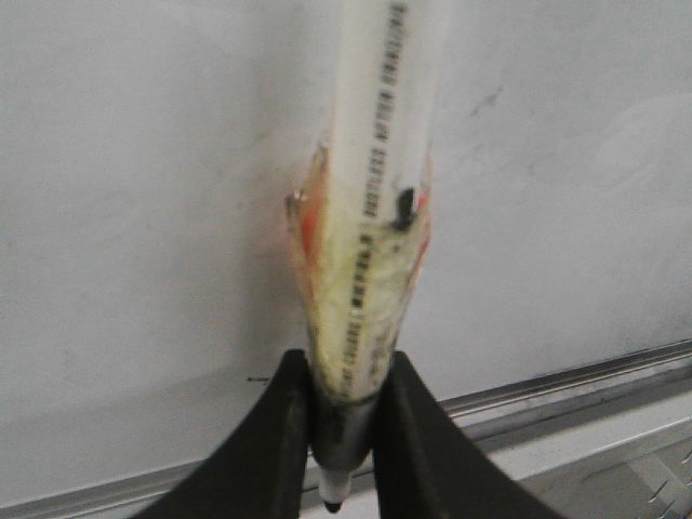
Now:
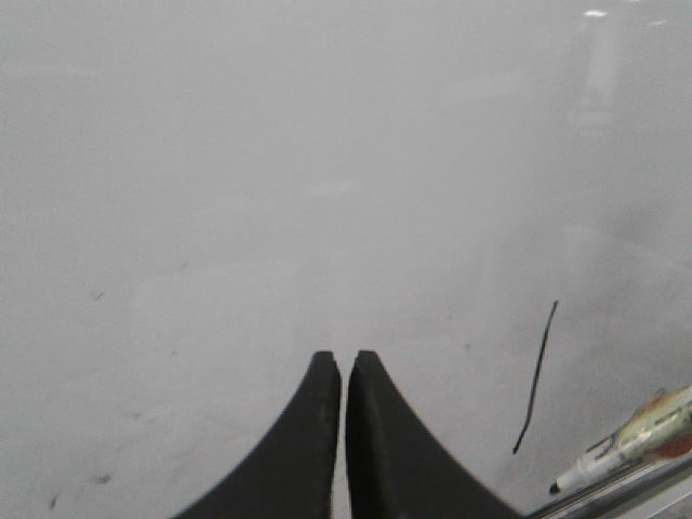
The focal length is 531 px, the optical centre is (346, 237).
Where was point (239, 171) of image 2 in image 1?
out of view
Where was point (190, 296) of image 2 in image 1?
out of view
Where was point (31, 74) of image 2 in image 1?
out of view
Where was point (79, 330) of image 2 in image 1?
out of view
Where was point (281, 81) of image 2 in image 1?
out of view
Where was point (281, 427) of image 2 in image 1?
on the gripper
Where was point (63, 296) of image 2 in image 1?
out of view
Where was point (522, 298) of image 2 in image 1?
out of view
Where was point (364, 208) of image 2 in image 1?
out of view
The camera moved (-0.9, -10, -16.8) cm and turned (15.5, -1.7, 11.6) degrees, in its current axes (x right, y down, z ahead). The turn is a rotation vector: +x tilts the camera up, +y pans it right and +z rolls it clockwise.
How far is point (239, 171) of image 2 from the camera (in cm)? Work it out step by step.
Match in image 1: out of view, so can't triangulate
Estimated depth ≈ 20.6 cm
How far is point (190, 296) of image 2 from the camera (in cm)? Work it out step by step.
Match in image 1: out of view, so can't triangulate
Estimated depth ≈ 20.9 cm
